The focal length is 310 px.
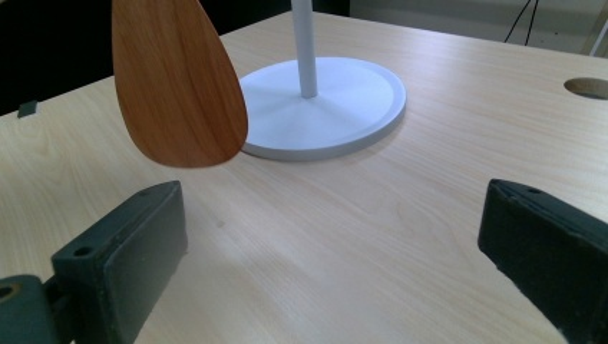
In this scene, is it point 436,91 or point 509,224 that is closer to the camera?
point 509,224

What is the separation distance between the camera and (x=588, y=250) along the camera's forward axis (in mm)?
61

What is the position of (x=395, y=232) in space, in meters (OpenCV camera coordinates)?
(0.061, 0.040, 0.206)

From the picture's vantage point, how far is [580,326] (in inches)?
2.54

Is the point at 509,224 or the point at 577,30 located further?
the point at 577,30

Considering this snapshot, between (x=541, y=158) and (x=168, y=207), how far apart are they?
0.909 ft

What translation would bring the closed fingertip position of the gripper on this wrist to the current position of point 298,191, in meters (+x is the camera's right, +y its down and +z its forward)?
(-0.012, 0.006, 0.134)

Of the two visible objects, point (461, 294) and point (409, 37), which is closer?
point (461, 294)

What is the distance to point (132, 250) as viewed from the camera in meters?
0.065

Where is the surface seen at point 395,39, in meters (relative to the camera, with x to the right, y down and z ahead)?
(0.140, -0.202, 0.470)

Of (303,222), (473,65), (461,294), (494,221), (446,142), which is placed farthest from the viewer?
(473,65)

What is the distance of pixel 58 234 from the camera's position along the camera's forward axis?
23.8 cm

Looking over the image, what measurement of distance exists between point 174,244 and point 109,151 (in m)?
0.289

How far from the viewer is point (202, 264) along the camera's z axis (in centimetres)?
20.4

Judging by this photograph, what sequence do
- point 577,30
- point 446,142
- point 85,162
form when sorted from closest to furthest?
point 446,142 → point 85,162 → point 577,30

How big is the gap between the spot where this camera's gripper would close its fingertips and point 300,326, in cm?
9.4

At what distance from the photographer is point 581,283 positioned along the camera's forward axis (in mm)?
63

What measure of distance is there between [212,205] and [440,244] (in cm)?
16.6

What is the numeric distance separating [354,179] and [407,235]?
0.208 feet

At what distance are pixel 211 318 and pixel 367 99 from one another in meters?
0.246

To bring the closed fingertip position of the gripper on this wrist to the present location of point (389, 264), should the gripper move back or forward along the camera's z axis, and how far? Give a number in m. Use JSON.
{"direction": "forward", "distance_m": 0.077}

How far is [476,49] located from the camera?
0.412m

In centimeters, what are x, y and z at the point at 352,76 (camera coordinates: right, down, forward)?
(5.8, -11.4, 36.7)

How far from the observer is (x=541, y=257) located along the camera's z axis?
0.072 metres

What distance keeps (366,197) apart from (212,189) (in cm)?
12.5

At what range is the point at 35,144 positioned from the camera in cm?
34.8

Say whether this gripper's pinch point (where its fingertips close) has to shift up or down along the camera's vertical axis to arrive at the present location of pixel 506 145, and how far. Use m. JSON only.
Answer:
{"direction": "up", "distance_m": 0.031}
